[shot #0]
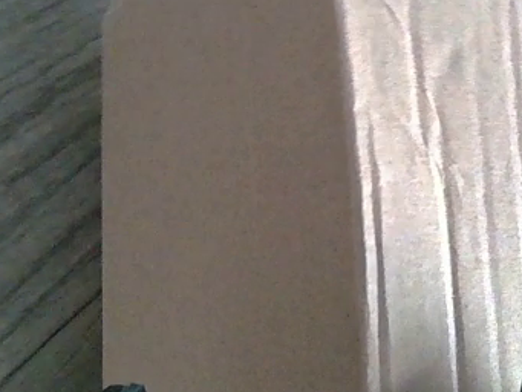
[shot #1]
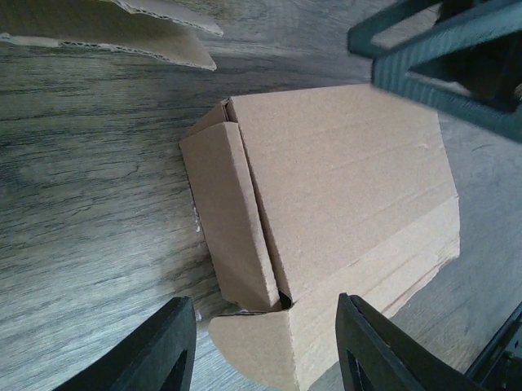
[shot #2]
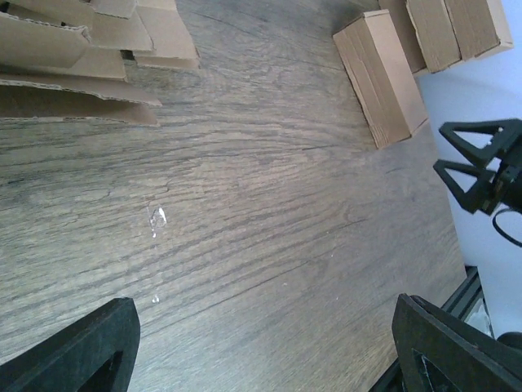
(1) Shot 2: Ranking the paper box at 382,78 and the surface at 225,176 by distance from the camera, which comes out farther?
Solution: I'd go with the paper box at 382,78.
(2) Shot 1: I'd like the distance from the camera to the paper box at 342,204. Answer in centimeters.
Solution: It's roughly 16.1 cm from the lens.
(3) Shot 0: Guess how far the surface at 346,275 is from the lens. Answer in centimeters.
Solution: Close to 9.1 cm.
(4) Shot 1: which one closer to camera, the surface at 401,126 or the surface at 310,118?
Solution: The surface at 310,118 sits closer.
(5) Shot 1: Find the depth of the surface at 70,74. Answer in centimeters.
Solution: It's 14.0 cm away.
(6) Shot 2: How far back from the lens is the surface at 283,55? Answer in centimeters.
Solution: Around 38.1 cm.
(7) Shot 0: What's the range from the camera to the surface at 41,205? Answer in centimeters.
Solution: 19.5 cm from the camera.
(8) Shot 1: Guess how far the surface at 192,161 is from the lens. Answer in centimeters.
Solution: I'd estimate 15.9 cm.
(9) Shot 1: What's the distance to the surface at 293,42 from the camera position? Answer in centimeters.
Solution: Around 22.1 cm.
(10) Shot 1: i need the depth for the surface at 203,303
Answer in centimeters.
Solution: Around 17.4 cm.
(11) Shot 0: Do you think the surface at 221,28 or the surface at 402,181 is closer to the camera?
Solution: It looks like the surface at 402,181 is nearer.
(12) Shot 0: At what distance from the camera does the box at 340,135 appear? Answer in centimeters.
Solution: Somewhere near 9.4 cm.
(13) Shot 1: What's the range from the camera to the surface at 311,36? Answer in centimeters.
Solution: 23.3 cm, roughly.
